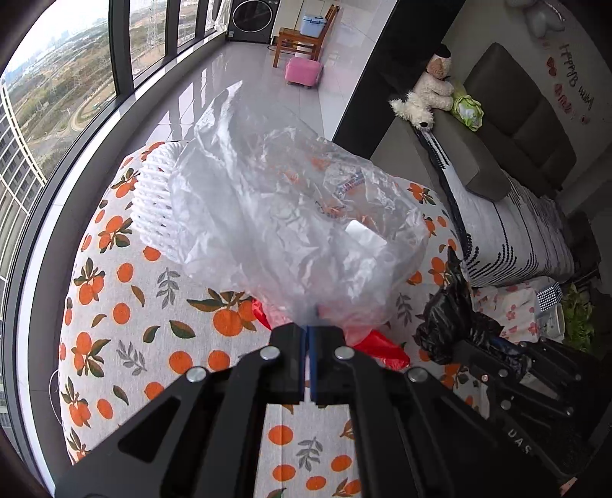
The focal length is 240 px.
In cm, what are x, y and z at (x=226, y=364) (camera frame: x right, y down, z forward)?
(-6.7, 9.5, 16.9)

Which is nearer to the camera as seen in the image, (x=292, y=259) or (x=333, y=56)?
(x=292, y=259)

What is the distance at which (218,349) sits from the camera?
0.172 m

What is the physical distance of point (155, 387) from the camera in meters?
0.140

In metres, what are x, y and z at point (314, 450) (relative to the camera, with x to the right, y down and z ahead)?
(0.006, 0.175, 0.148)

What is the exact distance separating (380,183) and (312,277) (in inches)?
3.81

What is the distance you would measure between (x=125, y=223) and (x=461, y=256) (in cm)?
44.7

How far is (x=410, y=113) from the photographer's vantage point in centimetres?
87.4

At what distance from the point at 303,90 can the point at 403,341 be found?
2.052 metres

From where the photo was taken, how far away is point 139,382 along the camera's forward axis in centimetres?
13.7

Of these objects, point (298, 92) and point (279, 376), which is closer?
point (279, 376)

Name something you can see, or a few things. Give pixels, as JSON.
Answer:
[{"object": "clear bag", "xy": [291, 215]}]

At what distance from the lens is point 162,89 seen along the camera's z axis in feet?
3.851

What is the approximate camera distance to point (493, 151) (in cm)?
105.5

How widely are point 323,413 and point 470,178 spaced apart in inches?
36.33

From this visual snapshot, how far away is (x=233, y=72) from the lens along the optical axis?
5.334ft

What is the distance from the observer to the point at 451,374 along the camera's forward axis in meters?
0.210

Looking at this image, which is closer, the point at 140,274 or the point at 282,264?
the point at 282,264
